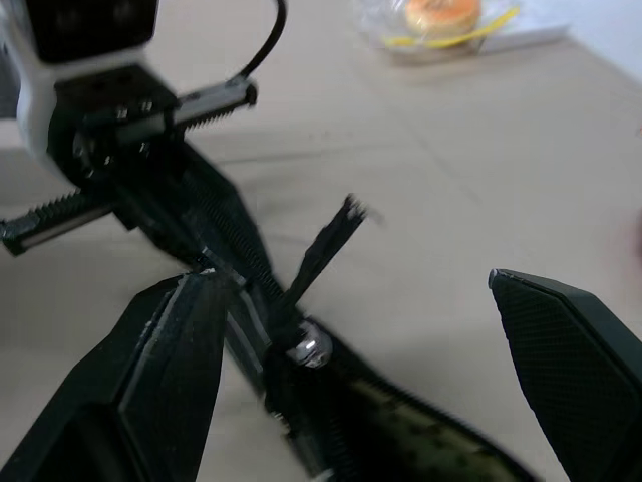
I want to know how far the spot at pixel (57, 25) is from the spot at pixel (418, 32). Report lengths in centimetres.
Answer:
46.3 centimeters
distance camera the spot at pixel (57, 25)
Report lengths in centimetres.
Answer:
13.4 centimeters
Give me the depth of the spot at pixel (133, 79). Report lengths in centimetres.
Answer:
16.0 centimeters
